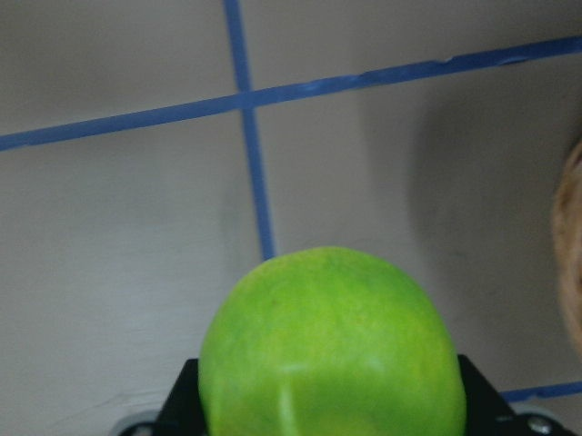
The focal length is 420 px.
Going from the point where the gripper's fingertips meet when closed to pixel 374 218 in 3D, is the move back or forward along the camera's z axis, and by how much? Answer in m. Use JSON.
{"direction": "forward", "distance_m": 0.125}

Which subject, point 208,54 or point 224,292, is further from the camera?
point 224,292

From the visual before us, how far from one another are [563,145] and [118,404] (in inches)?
14.30

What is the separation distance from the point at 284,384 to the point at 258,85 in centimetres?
20.1

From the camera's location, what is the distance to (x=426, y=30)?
26.2 cm

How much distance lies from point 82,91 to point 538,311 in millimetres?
344

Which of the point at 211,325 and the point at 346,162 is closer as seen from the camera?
the point at 211,325

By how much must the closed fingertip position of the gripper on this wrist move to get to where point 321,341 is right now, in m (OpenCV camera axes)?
(-0.003, -0.021, -0.037)

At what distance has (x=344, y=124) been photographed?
27.4 cm

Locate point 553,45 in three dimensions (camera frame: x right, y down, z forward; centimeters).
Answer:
(16.2, -10.7, 26.1)

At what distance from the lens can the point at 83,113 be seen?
0.278 metres

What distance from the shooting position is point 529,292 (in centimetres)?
29.3

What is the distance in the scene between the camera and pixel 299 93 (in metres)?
0.271

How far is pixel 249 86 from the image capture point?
272mm

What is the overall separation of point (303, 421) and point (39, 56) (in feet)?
0.911

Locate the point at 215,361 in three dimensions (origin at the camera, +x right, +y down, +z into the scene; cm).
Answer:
(-2.4, 4.5, 13.2)

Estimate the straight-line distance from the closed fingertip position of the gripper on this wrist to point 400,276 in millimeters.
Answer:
46

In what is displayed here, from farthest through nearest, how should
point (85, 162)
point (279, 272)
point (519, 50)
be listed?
point (85, 162) > point (519, 50) > point (279, 272)

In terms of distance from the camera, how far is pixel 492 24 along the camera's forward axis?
26.0 centimetres

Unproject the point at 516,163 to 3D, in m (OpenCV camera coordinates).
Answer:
(0.146, -0.036, 0.276)

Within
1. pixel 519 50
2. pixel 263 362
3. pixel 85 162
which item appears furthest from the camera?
pixel 85 162

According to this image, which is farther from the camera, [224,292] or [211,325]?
[224,292]

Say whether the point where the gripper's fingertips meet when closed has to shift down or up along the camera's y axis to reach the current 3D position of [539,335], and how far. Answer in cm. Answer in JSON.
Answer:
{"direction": "down", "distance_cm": 2.6}

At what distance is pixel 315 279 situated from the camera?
5.44 inches

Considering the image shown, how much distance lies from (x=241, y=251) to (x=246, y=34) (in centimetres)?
14.1

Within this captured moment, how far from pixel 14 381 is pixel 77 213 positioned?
0.145m

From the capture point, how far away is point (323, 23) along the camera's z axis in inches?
10.34
